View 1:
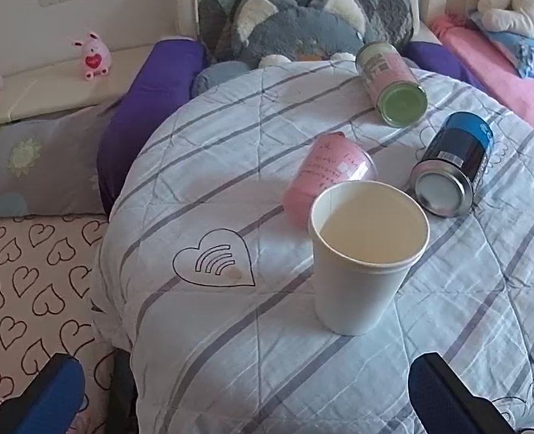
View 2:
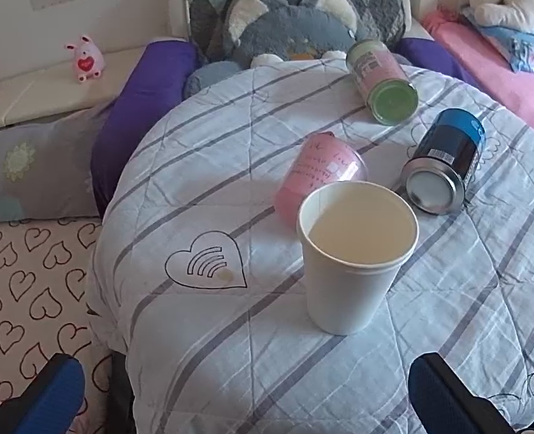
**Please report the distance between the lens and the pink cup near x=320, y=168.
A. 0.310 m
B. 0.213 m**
A

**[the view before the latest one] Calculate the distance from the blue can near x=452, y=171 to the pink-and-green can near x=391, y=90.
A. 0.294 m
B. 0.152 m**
B

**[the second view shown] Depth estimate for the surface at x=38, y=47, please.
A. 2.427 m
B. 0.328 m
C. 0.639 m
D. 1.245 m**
D

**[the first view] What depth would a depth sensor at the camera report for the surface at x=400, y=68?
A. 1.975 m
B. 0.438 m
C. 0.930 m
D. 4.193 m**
B

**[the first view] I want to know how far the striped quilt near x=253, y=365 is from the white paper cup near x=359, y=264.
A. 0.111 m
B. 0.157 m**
A

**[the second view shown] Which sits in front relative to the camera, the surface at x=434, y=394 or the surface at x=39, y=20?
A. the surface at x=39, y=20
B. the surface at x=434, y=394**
B

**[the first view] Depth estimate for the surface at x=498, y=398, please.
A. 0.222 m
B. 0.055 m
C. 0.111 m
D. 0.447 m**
A

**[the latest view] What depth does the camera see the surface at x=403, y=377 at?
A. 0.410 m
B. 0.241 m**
B

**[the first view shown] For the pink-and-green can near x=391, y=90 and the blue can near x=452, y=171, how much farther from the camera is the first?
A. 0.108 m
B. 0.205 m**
A

